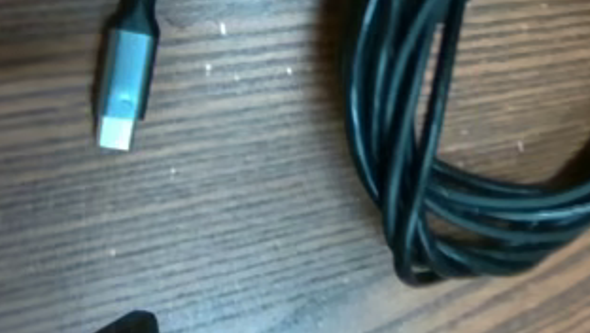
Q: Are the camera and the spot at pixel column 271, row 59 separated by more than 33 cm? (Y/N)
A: N
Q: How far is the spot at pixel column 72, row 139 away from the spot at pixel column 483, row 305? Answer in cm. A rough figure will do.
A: ~13 cm
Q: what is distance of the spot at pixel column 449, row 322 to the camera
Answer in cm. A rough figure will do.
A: ~20 cm
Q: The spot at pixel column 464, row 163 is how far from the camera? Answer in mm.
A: ~185 mm
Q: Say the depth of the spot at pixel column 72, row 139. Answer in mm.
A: ~158 mm
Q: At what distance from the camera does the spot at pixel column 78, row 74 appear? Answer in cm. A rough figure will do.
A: ~15 cm
